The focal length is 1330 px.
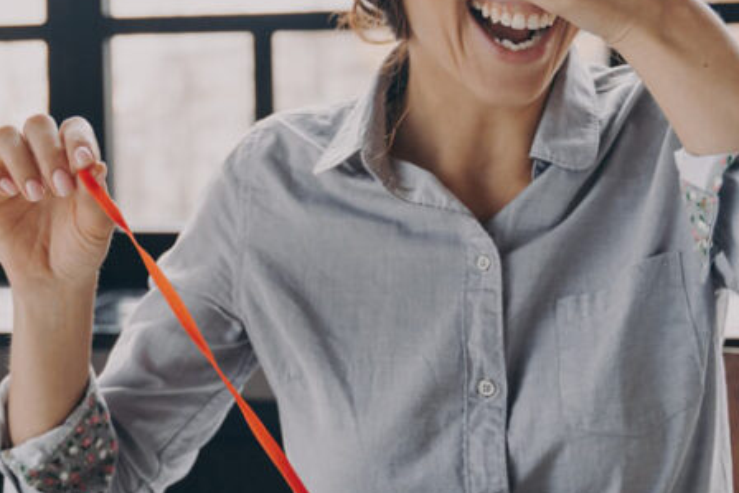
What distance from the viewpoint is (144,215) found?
8.90 feet

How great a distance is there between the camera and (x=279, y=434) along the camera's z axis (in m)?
2.20

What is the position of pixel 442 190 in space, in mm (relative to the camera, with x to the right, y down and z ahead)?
(63, -49, 1175)

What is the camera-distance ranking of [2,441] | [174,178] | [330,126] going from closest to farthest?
[2,441], [330,126], [174,178]

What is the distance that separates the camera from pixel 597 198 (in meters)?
1.18

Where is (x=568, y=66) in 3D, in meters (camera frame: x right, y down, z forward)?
(0.18, -0.16, 1.25)

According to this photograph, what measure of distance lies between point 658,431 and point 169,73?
1.76 metres

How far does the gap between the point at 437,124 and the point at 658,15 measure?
0.32 m

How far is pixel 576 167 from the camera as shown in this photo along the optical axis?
3.86 ft

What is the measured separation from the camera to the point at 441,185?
1.18 m

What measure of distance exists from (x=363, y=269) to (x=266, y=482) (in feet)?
3.69

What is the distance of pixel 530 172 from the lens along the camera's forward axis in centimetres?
123

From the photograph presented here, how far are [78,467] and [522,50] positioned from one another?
51 centimetres

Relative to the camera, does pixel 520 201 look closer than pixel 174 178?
Yes

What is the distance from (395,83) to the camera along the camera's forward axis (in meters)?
1.29

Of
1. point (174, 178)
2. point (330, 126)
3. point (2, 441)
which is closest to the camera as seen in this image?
point (2, 441)

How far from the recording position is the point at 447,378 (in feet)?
3.78

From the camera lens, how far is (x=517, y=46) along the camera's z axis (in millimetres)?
1136

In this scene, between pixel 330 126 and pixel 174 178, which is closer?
pixel 330 126

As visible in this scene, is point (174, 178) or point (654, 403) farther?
point (174, 178)

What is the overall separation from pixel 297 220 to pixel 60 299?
26 centimetres

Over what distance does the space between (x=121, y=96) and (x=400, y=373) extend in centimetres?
171

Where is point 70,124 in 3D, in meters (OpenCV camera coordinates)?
(-0.22, -0.09, 0.96)
